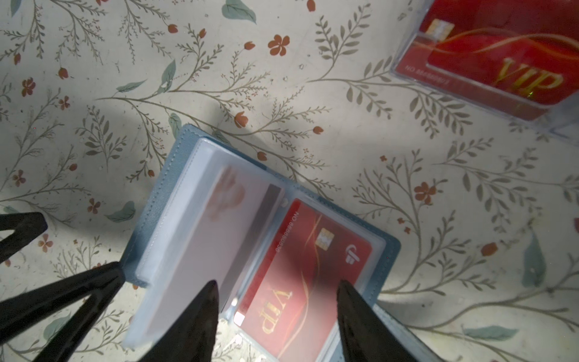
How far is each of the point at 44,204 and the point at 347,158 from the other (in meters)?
0.257

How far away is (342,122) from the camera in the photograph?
0.144 metres

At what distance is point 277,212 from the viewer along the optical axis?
0.136 meters

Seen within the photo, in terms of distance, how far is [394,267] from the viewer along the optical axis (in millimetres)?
133

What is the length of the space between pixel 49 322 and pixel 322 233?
235mm

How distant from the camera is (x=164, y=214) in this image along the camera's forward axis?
132 mm

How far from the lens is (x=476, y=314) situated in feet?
0.407

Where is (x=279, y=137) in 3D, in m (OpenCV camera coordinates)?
(0.000, -0.027, 0.150)

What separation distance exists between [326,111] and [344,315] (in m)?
0.116

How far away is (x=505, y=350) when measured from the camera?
120 mm

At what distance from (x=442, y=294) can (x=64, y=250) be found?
0.942ft

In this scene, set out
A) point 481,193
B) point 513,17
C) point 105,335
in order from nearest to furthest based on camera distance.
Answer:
point 513,17
point 481,193
point 105,335

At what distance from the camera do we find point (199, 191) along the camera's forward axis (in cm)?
13.2

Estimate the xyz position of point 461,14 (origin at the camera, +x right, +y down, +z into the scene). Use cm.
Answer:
(9.4, -7.8, 10.4)

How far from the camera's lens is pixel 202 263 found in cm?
13.0

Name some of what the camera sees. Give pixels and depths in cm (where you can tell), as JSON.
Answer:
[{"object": "white card", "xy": [204, 244]}, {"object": "red card", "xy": [301, 269], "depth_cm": 12.9}, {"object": "clear sleeve", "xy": [163, 301]}]

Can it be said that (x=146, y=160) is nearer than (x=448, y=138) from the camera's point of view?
No

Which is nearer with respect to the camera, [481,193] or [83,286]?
[83,286]
